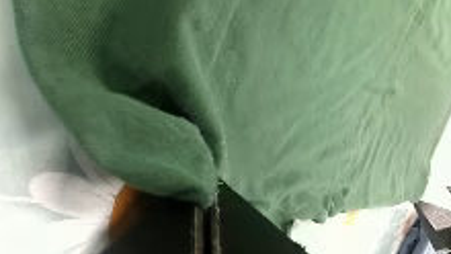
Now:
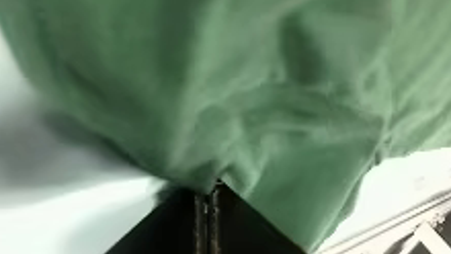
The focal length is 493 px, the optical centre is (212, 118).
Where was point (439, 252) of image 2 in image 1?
out of view
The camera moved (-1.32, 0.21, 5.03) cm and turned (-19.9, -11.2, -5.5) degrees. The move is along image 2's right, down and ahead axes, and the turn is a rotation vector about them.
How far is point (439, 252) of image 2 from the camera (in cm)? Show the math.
Match in image 1: out of view, so can't triangulate
Depth ≈ 50.2 cm
